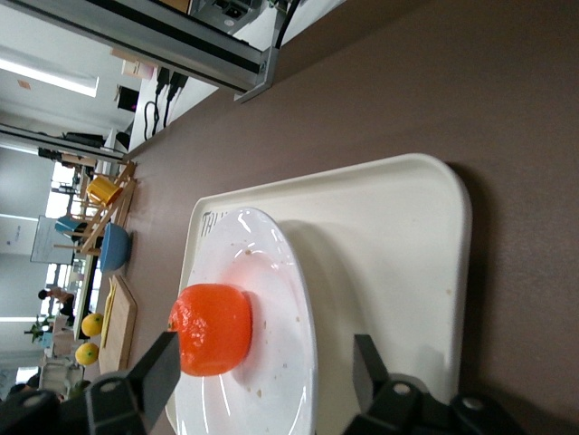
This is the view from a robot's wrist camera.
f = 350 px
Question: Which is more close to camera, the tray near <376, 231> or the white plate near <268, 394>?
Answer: tray

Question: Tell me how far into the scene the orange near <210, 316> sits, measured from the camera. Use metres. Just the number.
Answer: 0.266

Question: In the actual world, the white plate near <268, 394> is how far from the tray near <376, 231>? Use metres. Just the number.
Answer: 0.146

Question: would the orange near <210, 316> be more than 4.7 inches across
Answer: No.

